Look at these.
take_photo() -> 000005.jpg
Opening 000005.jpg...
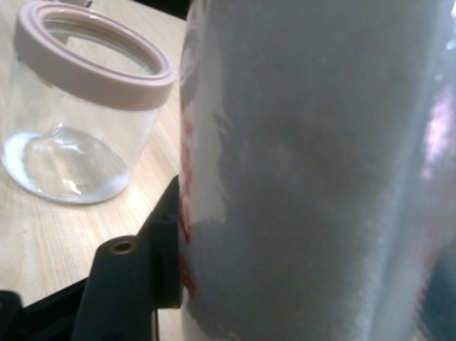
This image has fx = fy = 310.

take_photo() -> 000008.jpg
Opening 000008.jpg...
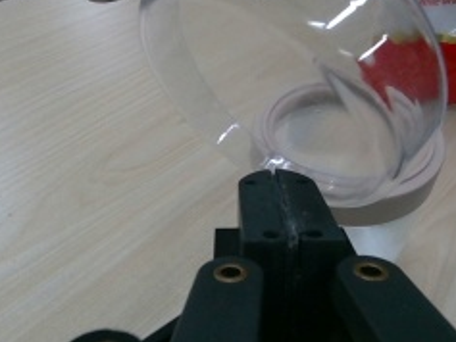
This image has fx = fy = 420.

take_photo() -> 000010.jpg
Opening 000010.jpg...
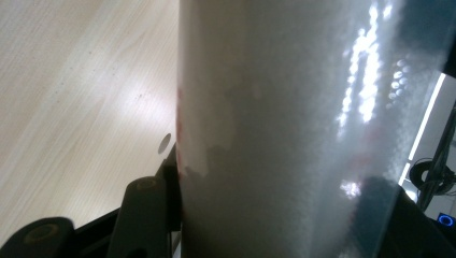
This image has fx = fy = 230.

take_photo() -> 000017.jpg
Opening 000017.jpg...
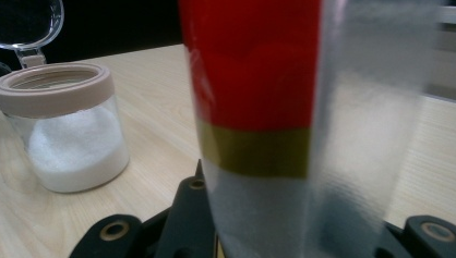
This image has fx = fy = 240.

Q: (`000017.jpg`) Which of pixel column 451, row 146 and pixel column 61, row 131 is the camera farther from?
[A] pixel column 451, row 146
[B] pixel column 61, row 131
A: A
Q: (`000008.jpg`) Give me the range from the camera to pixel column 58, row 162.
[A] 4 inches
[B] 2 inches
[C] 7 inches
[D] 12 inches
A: D
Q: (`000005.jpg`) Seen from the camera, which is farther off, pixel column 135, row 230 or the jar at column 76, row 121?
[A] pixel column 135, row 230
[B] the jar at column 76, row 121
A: A
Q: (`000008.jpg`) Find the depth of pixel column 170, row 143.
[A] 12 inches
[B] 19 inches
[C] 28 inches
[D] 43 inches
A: A
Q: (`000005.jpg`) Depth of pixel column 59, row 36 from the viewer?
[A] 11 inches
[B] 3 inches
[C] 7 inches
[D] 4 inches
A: C
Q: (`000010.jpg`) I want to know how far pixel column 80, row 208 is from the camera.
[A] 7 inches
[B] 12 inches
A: B
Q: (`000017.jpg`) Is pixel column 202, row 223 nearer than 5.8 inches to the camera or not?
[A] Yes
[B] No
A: A
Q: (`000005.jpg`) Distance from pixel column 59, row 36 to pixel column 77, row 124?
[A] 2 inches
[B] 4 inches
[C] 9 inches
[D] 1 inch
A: A
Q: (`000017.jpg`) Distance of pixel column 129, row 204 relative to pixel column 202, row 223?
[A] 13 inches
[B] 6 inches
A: B
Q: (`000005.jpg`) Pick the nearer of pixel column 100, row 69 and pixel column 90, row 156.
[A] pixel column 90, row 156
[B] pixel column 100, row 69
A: B
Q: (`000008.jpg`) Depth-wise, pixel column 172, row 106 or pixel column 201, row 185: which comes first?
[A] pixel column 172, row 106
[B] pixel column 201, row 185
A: B
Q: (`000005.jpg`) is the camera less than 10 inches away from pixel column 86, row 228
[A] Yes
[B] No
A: A
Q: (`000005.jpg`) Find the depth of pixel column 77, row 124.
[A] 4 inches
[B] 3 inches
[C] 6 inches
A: C
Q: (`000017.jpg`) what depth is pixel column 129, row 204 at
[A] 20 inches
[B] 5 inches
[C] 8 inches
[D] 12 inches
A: C
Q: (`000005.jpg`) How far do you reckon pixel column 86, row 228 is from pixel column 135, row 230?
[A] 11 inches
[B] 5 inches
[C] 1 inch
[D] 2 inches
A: C
